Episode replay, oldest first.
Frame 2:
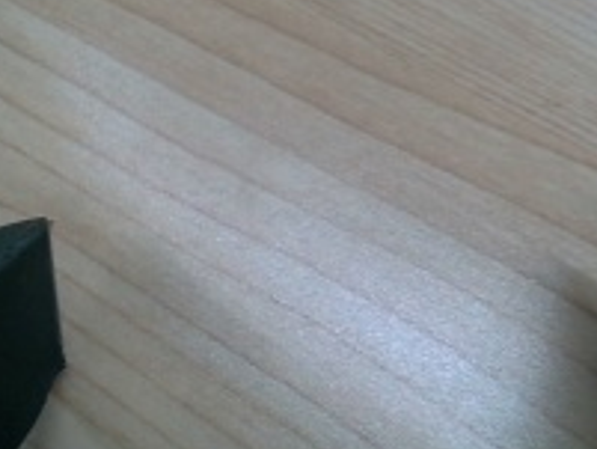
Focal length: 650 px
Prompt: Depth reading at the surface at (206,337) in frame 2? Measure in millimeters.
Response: About 102 mm.

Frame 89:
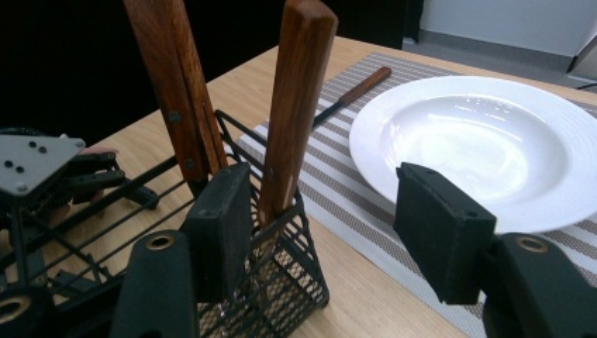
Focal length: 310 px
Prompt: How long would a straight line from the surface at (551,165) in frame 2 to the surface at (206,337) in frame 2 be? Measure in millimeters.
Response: 66 mm or so.

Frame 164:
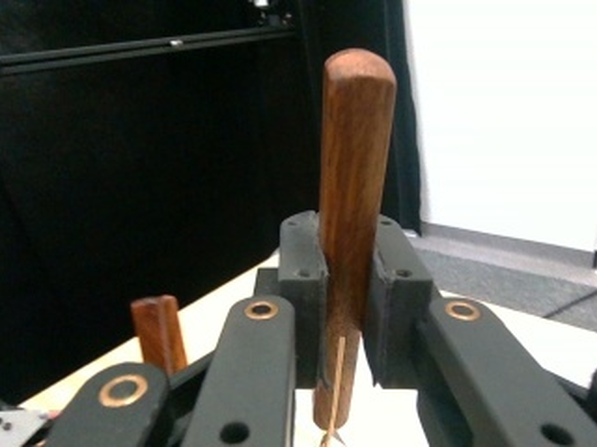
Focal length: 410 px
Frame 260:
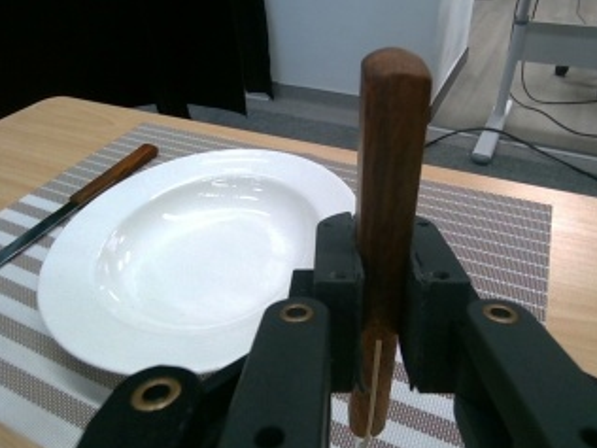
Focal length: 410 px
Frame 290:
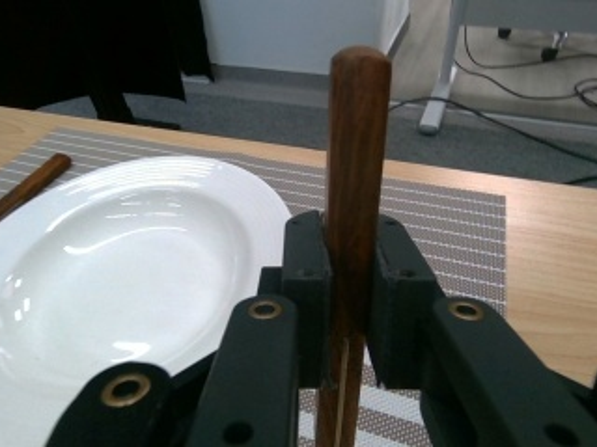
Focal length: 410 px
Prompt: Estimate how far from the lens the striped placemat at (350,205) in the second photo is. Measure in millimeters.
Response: 288 mm or so.

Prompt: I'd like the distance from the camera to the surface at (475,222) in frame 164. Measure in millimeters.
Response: Depth: 1958 mm.

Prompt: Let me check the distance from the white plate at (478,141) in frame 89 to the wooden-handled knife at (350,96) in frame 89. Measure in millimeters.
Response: It's about 163 mm.

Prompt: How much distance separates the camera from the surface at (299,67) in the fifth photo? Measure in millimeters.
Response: Roughly 1795 mm.

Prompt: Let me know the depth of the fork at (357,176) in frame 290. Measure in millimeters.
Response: Roughly 78 mm from the viewpoint.

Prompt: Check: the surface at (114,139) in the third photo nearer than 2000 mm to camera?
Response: Yep

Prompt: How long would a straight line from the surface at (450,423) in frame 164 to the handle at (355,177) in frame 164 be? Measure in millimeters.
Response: It's about 45 mm.

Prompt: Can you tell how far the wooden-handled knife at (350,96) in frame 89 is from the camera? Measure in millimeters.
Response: That's 405 mm.

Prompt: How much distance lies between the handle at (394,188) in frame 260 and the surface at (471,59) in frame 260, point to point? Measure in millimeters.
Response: Around 2553 mm.

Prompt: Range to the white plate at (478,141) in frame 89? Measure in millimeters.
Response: It's 307 mm away.

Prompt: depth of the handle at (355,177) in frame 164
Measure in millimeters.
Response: 76 mm.

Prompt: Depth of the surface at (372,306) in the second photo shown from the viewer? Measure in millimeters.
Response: Somewhere near 220 mm.

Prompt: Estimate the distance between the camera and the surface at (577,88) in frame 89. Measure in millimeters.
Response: Around 1312 mm.

